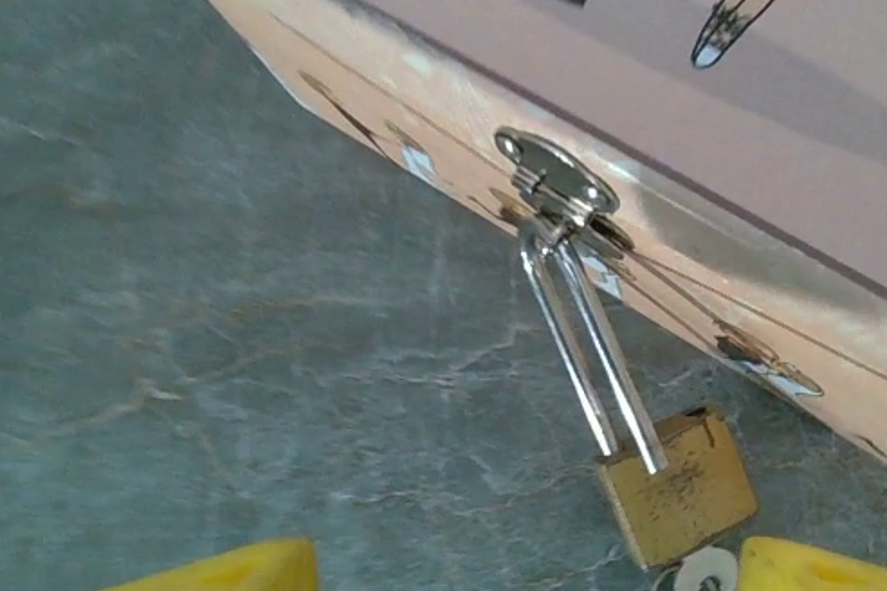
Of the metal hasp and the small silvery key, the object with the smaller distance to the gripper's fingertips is the metal hasp.
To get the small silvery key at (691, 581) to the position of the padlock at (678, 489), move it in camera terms 0.005 meters to the left, 0.024 meters up and 0.011 meters back.
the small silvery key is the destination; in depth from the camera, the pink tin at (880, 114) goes farther
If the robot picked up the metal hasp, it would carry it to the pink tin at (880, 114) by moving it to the right in the frame.
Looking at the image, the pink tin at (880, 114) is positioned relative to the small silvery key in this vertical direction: up.
